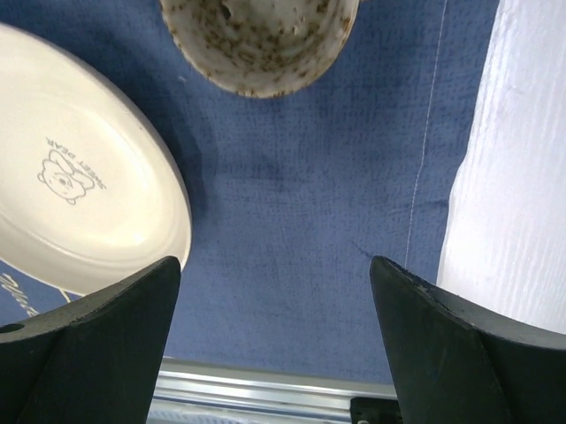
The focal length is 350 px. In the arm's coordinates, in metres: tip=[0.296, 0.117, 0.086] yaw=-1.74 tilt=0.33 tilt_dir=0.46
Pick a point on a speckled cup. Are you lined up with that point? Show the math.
Speckled cup: pixel (257, 44)
Spot straight below the gripper: (297, 186)
Error right in the image ≈ -0.021 m
Error up in the image ≈ 0.075 m
Image right, in the arm's axes = (cos(yaw), sin(yaw)) = (cos(-1.74), sin(-1.74)) = (-0.168, -0.986)
Image up, in the arm's axes = (-sin(yaw), cos(yaw)) = (0.986, -0.168)
Move = error right × image right + error up × image up = -0.021 × (-0.168, -0.986) + 0.075 × (0.986, -0.168) = (0.077, 0.008) m
Goal = tip + move = (0.296, 0.117) + (0.077, 0.008) = (0.373, 0.125) m
Distance to move = √(0.077² + 0.008²) = 0.077 m
Lined up (within 0.02 m)? 0.077 ≥ 0.02, so no
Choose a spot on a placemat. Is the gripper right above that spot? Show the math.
Placemat: pixel (301, 203)
Spot straight below the gripper: (297, 186)
Error right in the image ≈ 0.003 m
Error up in the image ≈ -0.012 m
Image right, in the arm's axes = (cos(yaw), sin(yaw)) = (cos(-1.74), sin(-1.74)) = (-0.168, -0.986)
Image up, in the arm's axes = (-sin(yaw), cos(yaw)) = (0.986, -0.168)
Move = error right × image right + error up × image up = 0.003 × (-0.168, -0.986) + (-0.012) × (0.986, -0.168) = (-0.012, -0.001) m
Goal = tip + move = (0.296, 0.117) + (-0.012, -0.001) = (0.284, 0.116) m
Distance to move = √((-0.012)² + (-0.001)²) = 0.012 m
Lined up (within 0.02 m)? 0.012 < 0.02, so yes
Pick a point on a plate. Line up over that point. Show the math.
Plate: pixel (79, 203)
Spot straight below the gripper: (297, 186)
Error right in the image ≈ -0.158 m
Error up in the image ≈ -0.035 m
Image right, in the arm's axes = (cos(yaw), sin(yaw)) = (cos(-1.74), sin(-1.74)) = (-0.168, -0.986)
Image up, in the arm's axes = (-sin(yaw), cos(yaw)) = (0.986, -0.168)
Move = error right × image right + error up × image up = -0.158 × (-0.168, -0.986) + (-0.035) × (0.986, -0.168) = (-0.008, 0.162) m
Goal = tip + move = (0.296, 0.117) + (-0.008, 0.162) = (0.288, 0.279) m
Distance to move = √((-0.008)² + 0.162²) = 0.162 m
Already lined up (within 0.02 m)? 0.162 ≥ 0.02, so no
